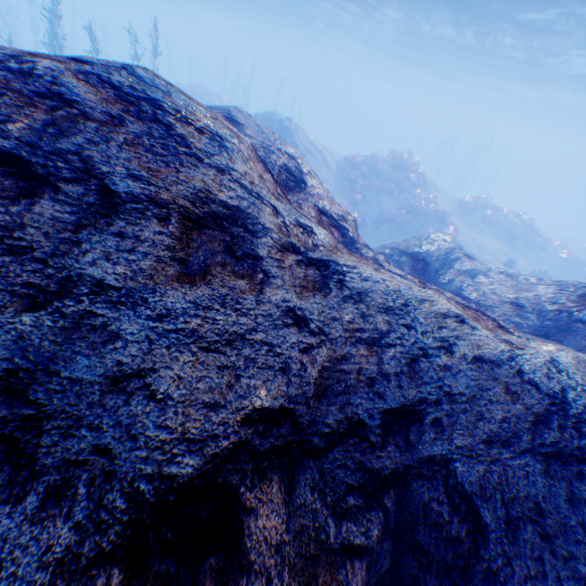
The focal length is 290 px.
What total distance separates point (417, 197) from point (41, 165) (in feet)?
72.2

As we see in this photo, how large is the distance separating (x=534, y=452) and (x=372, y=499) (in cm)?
138

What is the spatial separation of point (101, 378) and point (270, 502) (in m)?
1.32

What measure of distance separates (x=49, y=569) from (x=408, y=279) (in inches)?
184

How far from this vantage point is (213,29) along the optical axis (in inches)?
2160

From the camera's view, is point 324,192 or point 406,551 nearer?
point 406,551

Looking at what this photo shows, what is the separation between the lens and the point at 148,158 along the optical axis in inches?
89.4

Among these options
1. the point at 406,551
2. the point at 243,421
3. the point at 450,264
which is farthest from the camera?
the point at 450,264

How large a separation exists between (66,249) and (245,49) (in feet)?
300

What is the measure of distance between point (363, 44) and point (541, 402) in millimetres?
42249

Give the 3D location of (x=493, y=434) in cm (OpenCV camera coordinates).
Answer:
(166, 117, 242)

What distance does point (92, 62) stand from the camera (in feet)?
8.45

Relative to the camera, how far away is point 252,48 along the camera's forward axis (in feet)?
216

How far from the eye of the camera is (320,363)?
232 centimetres

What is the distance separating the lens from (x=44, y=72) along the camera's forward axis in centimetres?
220

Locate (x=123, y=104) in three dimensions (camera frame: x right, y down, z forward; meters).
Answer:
(-1.37, -1.52, 2.37)

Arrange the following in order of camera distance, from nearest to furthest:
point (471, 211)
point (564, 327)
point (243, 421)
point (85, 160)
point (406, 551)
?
1. point (243, 421)
2. point (85, 160)
3. point (406, 551)
4. point (564, 327)
5. point (471, 211)

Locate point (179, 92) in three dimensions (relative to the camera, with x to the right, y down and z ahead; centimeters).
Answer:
(-114, -201, 294)

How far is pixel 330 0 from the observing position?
22.8 meters

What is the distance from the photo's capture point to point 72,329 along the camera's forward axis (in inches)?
63.4

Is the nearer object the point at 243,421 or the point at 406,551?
the point at 243,421

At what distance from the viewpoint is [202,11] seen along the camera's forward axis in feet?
136

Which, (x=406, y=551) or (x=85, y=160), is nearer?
(x=85, y=160)
